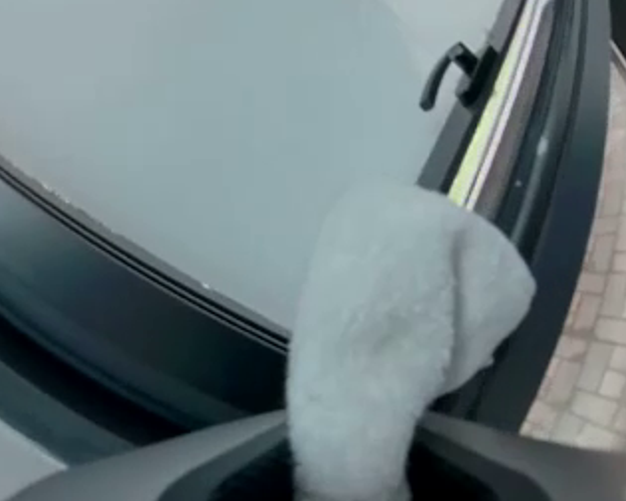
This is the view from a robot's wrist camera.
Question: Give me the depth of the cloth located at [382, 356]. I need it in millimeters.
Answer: 83

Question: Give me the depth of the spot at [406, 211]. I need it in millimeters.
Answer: 95

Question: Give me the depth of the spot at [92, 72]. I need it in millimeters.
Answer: 189

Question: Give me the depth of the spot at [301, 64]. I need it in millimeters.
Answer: 250

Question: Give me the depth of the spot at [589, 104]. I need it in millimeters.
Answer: 188

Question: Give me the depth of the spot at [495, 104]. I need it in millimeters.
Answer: 227

